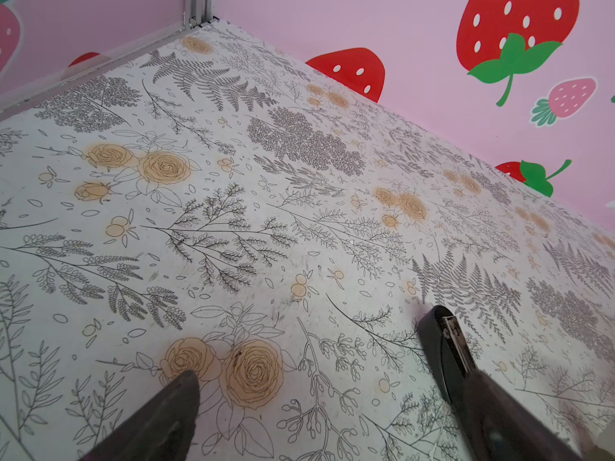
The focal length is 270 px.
Estimate depth: the long stapler at pixel (442, 332).
(A) 78 millimetres
(B) 383 millimetres
(C) 225 millimetres
(D) 132 millimetres
Answer: C
Tell me the sideways offset of the long stapler at pixel (442, 332) relative to the end effector.
(A) left 90 millimetres
(B) right 90 millimetres
Answer: B
